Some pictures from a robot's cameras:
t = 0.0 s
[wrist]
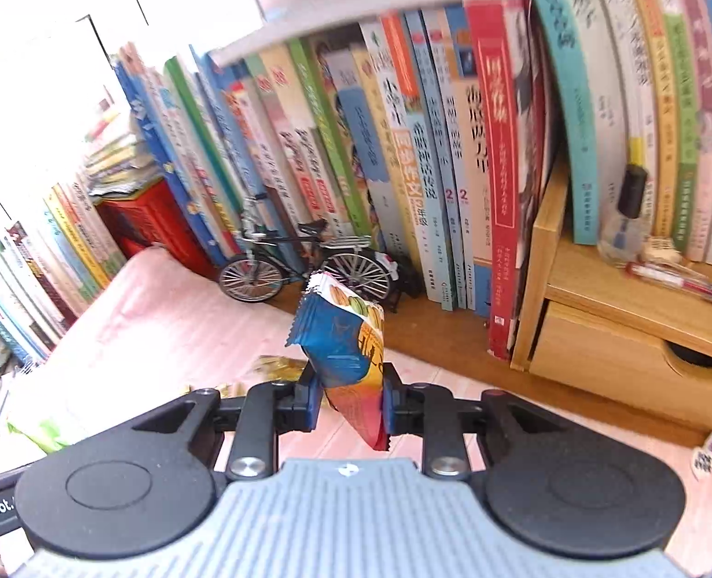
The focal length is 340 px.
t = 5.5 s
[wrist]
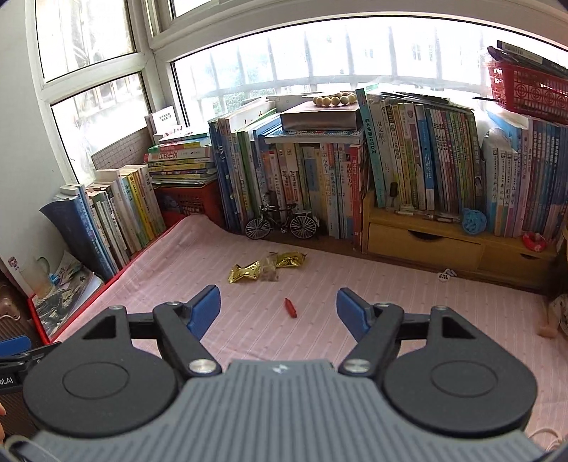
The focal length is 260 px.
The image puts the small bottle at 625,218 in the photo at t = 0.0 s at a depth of 151 millimetres.
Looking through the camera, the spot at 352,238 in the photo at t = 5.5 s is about 603 millimetres away.
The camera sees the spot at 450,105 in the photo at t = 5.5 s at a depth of 381 millimetres.
